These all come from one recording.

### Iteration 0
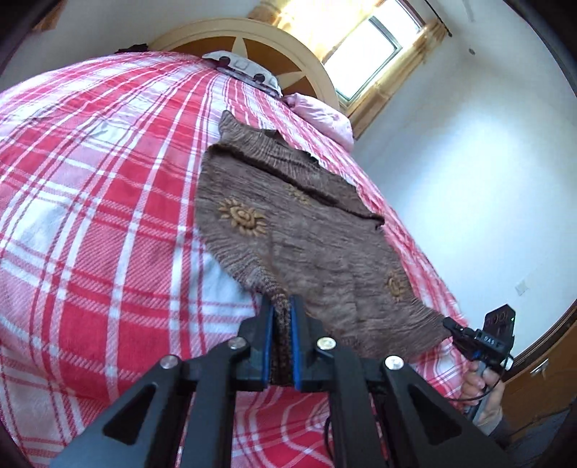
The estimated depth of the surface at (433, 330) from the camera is 283 mm.
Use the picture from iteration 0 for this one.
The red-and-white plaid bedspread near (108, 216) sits 133 mm from the camera.

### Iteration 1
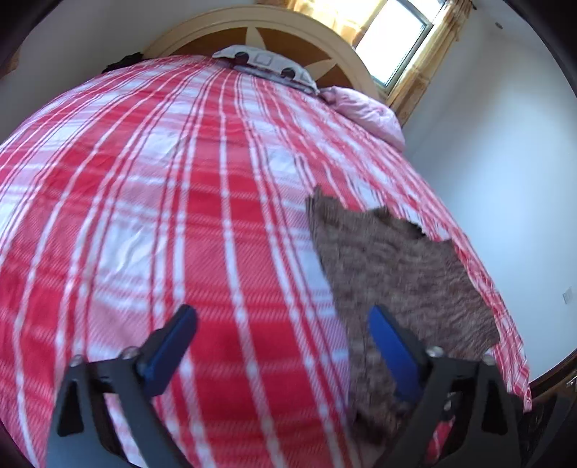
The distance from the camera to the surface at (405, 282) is 237 mm.
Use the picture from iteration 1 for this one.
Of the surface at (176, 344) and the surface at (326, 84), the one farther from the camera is the surface at (326, 84).
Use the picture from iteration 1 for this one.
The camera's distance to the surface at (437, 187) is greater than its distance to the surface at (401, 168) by 847 mm.
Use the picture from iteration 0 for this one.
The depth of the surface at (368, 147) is 2127 mm.
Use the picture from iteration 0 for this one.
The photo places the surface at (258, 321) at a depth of 99 mm.
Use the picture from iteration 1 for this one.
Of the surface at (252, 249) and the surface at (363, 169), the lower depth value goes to the surface at (252, 249).
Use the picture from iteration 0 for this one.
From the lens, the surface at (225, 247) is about 187 mm away.
